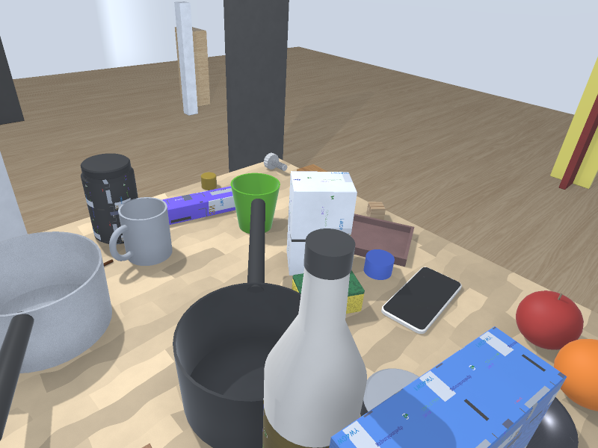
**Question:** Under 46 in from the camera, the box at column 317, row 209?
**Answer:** yes

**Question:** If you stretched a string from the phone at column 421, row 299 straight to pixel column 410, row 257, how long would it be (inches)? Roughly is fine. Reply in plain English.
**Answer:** 5 in or so.

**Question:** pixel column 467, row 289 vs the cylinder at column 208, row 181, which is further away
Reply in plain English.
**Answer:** the cylinder at column 208, row 181

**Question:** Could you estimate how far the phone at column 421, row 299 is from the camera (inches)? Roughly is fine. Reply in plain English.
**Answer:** It's roughly 26 in from the lens.

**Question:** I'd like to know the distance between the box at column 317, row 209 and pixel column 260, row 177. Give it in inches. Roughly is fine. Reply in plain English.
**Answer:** Around 8 in.

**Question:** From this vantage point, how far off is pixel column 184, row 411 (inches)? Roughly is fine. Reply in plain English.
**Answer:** That's 19 in.

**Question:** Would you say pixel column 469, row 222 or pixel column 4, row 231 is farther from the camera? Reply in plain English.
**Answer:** Pixel column 469, row 222, it's more distant.

